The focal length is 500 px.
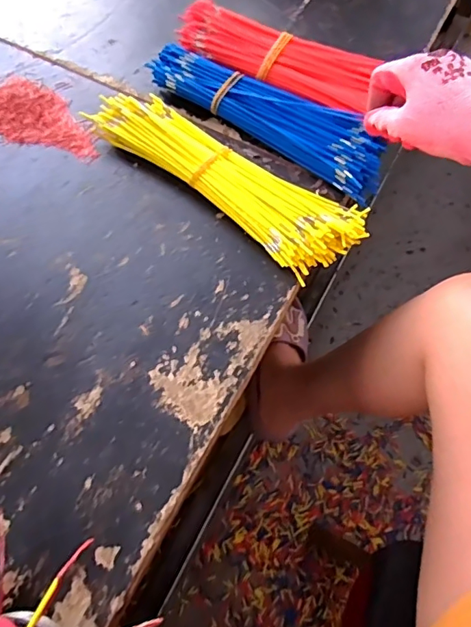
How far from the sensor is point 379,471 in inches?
34.74

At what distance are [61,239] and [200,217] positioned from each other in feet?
0.397

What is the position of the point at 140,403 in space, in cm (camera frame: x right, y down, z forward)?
(-6.9, 6.6, 38.1)

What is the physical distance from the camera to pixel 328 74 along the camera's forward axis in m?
0.466

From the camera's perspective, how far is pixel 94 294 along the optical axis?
0.420m

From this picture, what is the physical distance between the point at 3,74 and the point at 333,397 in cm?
50.6

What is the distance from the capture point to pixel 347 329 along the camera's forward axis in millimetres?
993

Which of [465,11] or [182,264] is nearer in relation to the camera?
[182,264]

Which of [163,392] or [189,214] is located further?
[189,214]

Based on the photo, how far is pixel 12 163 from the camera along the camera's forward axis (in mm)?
470

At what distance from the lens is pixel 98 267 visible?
0.430m

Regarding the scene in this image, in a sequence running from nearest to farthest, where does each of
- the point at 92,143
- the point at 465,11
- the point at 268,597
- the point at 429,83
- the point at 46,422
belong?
1. the point at 429,83
2. the point at 46,422
3. the point at 92,143
4. the point at 268,597
5. the point at 465,11

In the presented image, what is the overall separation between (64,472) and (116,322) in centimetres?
11.4

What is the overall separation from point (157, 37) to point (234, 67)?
11.1 cm

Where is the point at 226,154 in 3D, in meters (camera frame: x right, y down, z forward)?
(-0.007, -0.144, 0.439)

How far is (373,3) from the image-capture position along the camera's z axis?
539 mm

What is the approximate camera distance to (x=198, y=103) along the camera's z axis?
472 millimetres

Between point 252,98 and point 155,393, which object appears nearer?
point 155,393

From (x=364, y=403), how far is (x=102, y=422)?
0.276 m

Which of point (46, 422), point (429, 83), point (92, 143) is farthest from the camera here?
point (92, 143)

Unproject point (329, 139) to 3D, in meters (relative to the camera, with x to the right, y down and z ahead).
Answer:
(0.088, -0.163, 0.448)

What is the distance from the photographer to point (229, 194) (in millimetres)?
420
